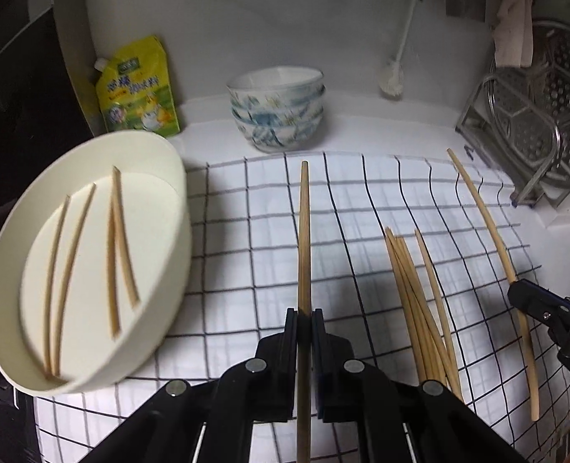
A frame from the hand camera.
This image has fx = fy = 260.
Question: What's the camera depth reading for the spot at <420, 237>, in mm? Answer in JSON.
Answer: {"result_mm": 258}

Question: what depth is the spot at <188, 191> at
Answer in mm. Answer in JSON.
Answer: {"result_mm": 285}

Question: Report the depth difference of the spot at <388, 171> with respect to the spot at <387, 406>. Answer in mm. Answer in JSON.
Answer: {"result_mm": 241}

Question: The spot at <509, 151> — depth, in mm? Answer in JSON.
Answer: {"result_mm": 301}

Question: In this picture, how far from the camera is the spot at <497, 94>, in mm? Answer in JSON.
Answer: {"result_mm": 297}

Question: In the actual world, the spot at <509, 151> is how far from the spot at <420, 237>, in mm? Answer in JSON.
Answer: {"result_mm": 284}

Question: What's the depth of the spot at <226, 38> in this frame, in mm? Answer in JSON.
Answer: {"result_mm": 287}

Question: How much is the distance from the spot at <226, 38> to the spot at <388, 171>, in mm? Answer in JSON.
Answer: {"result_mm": 298}

